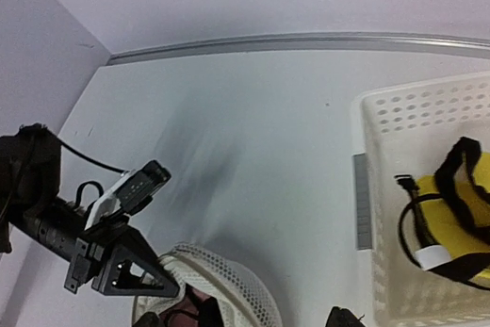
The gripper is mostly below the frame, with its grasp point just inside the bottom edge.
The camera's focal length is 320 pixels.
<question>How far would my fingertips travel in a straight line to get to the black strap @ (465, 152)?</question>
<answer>10.4 inches.</answer>
